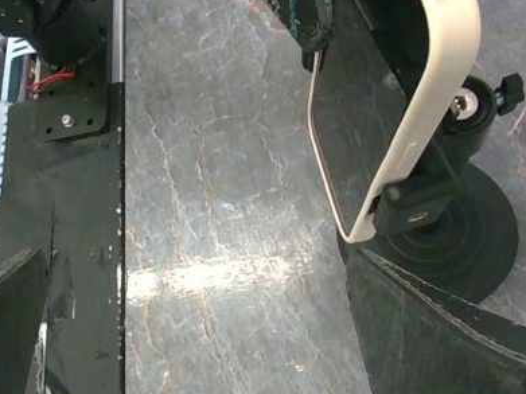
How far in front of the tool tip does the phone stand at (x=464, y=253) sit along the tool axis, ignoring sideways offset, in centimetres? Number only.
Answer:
10.2
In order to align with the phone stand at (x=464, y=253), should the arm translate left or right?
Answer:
right
